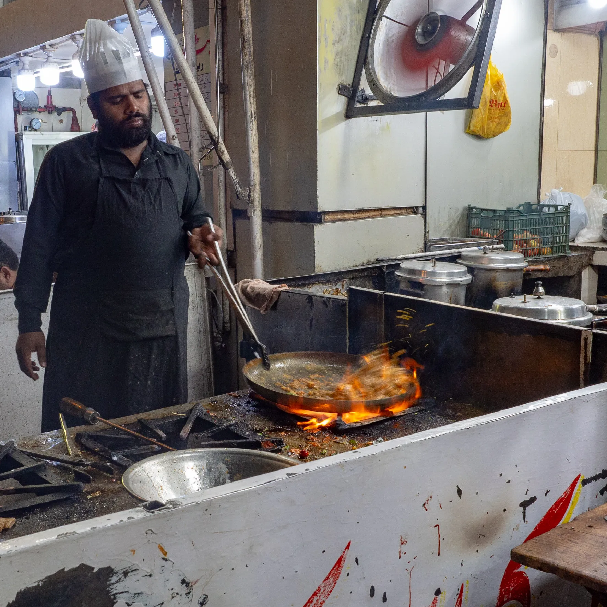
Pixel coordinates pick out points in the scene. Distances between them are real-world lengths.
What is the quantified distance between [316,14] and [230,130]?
0.96 metres

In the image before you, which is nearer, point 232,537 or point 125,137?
point 232,537

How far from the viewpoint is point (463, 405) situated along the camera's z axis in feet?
7.24

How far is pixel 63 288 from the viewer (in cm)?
242

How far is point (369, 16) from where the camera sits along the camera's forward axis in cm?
365

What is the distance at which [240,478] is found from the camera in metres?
1.53

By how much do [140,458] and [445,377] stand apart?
3.74ft

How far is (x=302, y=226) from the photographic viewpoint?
12.3 feet

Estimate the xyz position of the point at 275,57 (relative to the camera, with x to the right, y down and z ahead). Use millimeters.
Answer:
(-164, -1463, 3816)

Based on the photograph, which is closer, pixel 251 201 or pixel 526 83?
pixel 251 201

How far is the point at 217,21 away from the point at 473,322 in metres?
2.83

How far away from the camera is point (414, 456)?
4.09 feet

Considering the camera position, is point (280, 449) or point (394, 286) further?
point (394, 286)

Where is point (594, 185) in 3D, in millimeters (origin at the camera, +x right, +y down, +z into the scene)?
(2273, -920, 5008)

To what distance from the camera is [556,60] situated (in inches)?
197

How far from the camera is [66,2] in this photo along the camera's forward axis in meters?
5.84

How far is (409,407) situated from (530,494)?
0.67 meters

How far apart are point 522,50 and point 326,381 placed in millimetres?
3457

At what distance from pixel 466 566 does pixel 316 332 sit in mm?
1513

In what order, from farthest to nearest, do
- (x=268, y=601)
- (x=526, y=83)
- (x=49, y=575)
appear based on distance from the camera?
(x=526, y=83) > (x=268, y=601) > (x=49, y=575)

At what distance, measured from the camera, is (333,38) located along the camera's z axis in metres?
3.62

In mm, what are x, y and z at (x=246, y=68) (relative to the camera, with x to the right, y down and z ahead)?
(-332, -1373, 3750)

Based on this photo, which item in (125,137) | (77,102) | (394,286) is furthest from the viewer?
(77,102)
